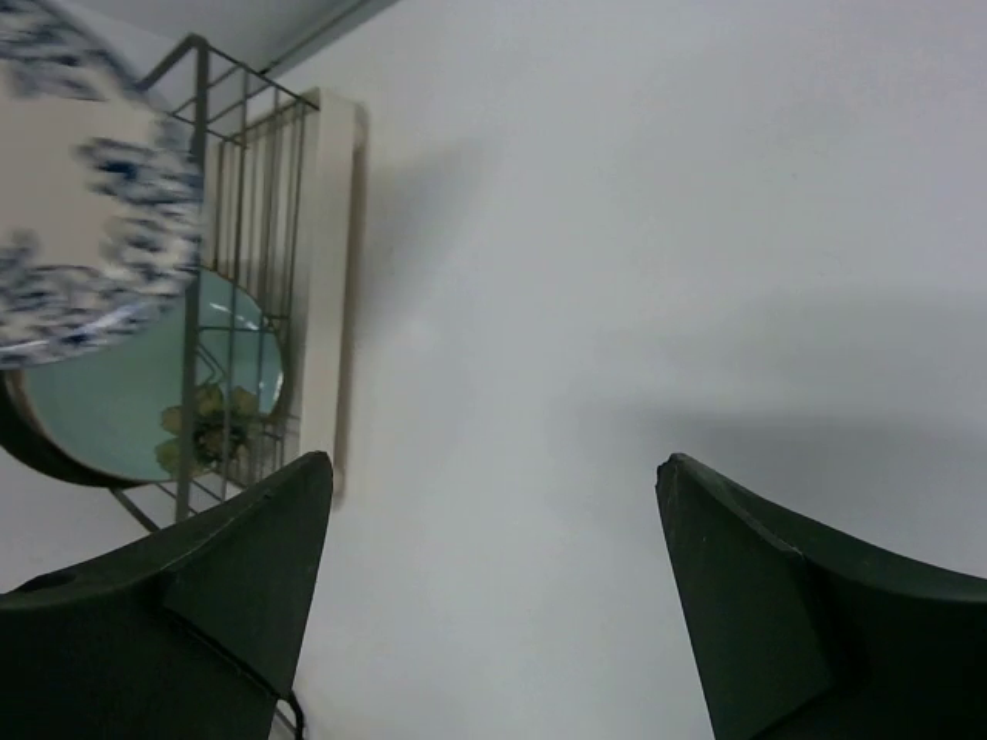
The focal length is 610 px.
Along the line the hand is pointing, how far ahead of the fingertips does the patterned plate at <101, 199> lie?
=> Around 17 centimetres.
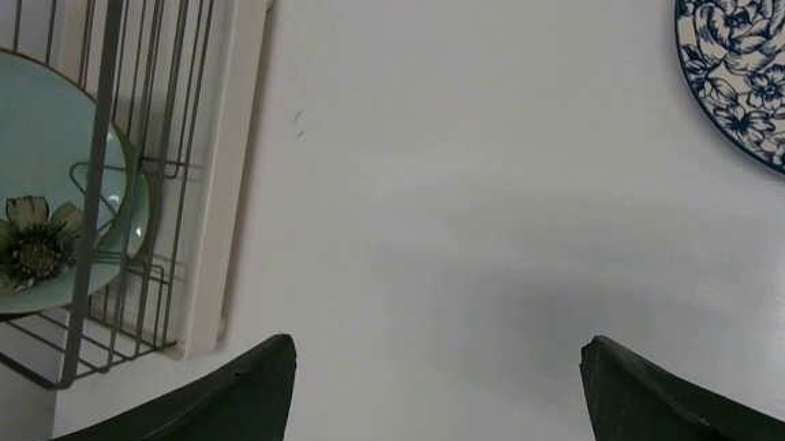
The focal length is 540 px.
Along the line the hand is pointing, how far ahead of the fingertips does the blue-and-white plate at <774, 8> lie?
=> Around 22 centimetres.
